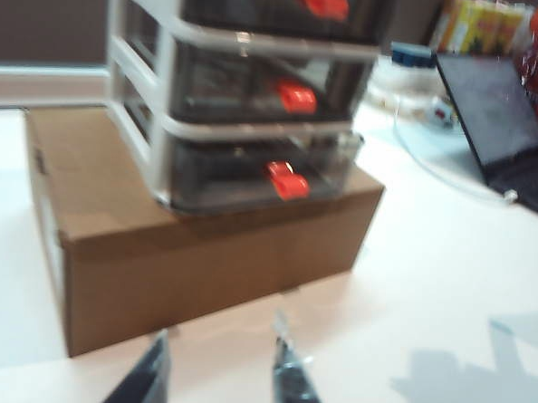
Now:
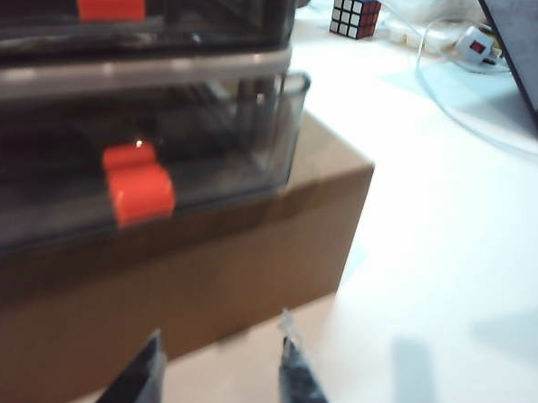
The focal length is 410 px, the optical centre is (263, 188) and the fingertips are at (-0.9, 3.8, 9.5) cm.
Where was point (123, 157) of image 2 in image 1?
[278, 170]
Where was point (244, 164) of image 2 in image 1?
[319, 180]
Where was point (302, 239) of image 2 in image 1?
[339, 228]
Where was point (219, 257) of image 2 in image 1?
[297, 232]
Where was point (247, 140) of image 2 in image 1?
[318, 168]
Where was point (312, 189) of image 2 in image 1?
[351, 198]
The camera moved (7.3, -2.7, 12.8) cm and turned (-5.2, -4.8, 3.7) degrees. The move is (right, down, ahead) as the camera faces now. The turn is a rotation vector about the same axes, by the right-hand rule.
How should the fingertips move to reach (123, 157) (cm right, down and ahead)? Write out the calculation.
Match in image 1: (278, 170)
Lens distortion: small
With the camera's turn undone = (278, 170) rotated by (5.2, 4.8, -3.7) degrees = (310, 130)
Parallax in x = 310 - 123 = 187 px
Pixels from centre = 310 - 263 = 47 px
Depth = (focal length * move right - pixels from centre * move ahead) / parallax = (410 * 7.3 - 47 * 12.8) / 187 = (2993 - 601.6) / 187 = 2391.4 / 187 = 12.8 cm
Right of the camera = (x - centre x) * depth / focal length = (123 - 263) * 12.8 / 410 = -4.4 cm
Down from the camera = (y - centre y) * depth / focal length = (157 - 188) * 12.8 / 410 = -1.0 cm
From the fingertips = (right, down, depth) - fingertips = (-4.4, -1.0, 12.8) - (-0.9, 3.8, 9.5) = (-3.5, -4.8, 3.3) cm
If I closed now, would that point be between the fingertips? no
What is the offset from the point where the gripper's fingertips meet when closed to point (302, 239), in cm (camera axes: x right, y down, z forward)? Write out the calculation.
Match in image 1: (339, 228)
Lens distortion: small
With the camera's turn undone = (339, 228) rotated by (5.2, 4.8, -3.7) degrees = (376, 185)
Parallax in x = 376 - 302 = 74 px
Pixels from centre = 376 - 263 = 113 px
Depth = (focal length * move right - pixels from centre * move ahead) / parallax = (410 * 7.3 - 113 * 12.8) / 74 = (2993 - 1446.4) / 74 = 1546.6 / 74 = 20.9 cm
Right of the camera = (x - centre x) * depth / focal length = (302 - 263) * 20.9 / 410 = 2.0 cm
Down from the camera = (y - centre y) * depth / focal length = (239 - 188) * 20.9 / 410 = 2.6 cm
From the fingertips = (right, down, depth) - fingertips = (2.0, 2.6, 20.9) - (-0.9, 3.8, 9.5) = (2.9, -1.2, 11.4) cm
If I closed now, would that point be between the fingertips? no
